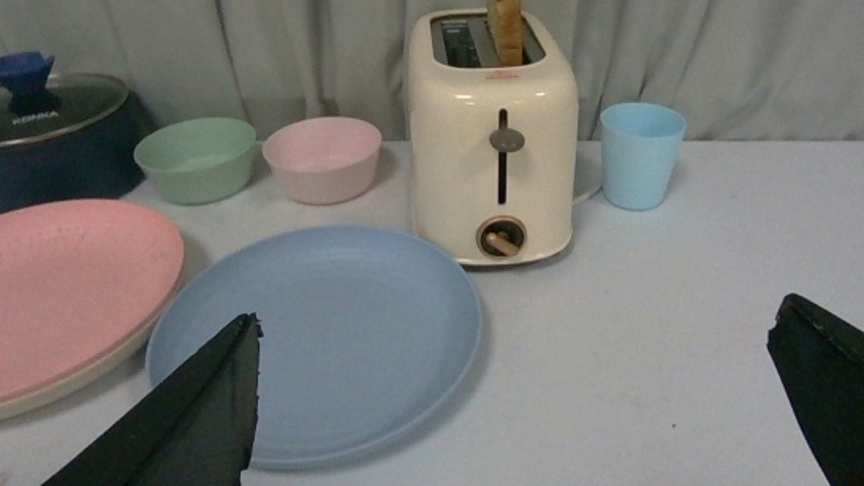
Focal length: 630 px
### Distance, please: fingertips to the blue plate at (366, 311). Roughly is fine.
39 centimeters, roughly.

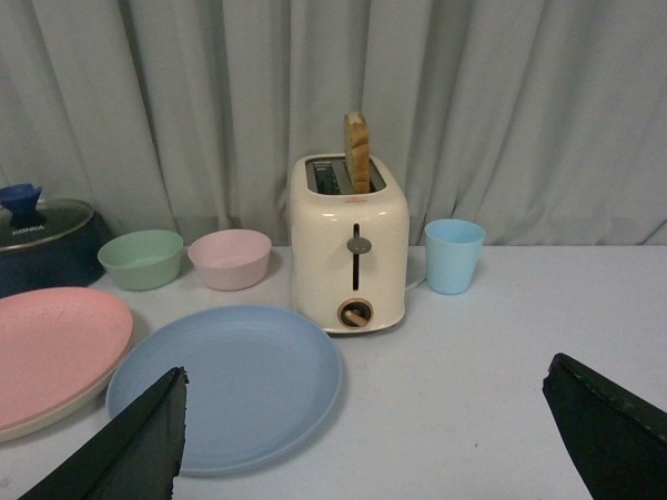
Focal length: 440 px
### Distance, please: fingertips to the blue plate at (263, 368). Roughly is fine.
39 centimeters, roughly.

